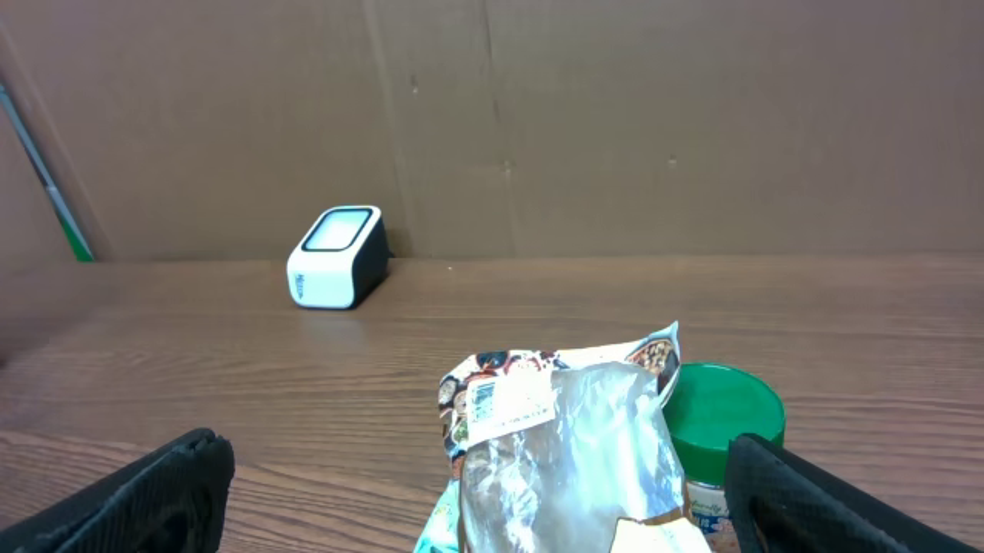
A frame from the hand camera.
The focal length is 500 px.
To center on the packet at [565, 466], the arm must translate right.
Looking down the gripper's axis, the fingertips are behind the barcode at [486, 389] by 0.143 meters.
Seen from the camera, the packet at [565, 466] lies at a depth of 0.219 meters.
